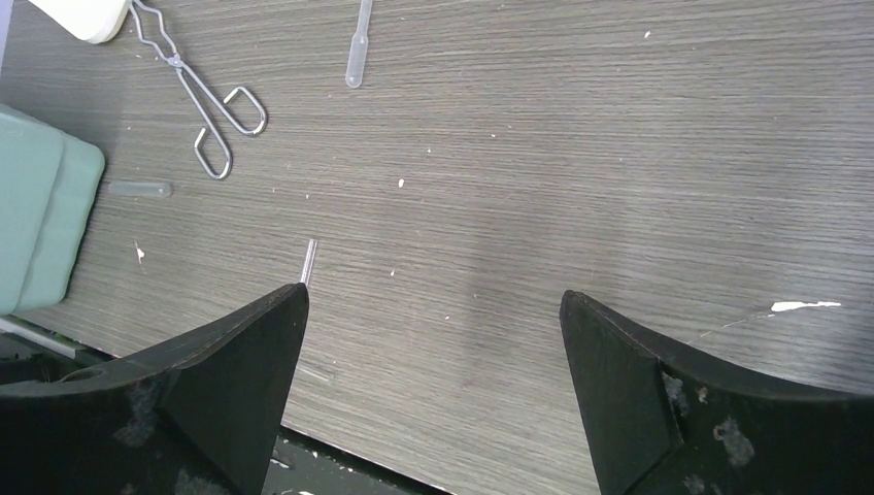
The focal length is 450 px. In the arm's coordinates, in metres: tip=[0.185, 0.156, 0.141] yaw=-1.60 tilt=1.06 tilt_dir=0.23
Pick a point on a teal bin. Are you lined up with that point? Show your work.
Teal bin: pixel (49, 164)
Where the gripper would land if lowered straight down: (525, 300)
Gap right in the picture ≈ -0.410 m
Gap up in the picture ≈ 0.119 m
Picture right, in the arm's axes = (cos(yaw), sin(yaw)) = (cos(-1.60), sin(-1.60)) = (-0.029, -1.000)
Picture up, in the arm's axes = (-sin(yaw), cos(yaw)) = (1.000, -0.029)
Move = gap right * picture right + gap up * picture up = -0.410 * (-0.029, -1.000) + 0.119 * (1.000, -0.029) = (0.131, 0.407) m
New position = tip + move = (0.185, 0.156) + (0.131, 0.407) = (0.316, 0.563) m
Length of the move = sqrt(0.131^2 + 0.407^2) = 0.428 m
Lined up (within 0.02 m)? 0.428 >= 0.02, so no
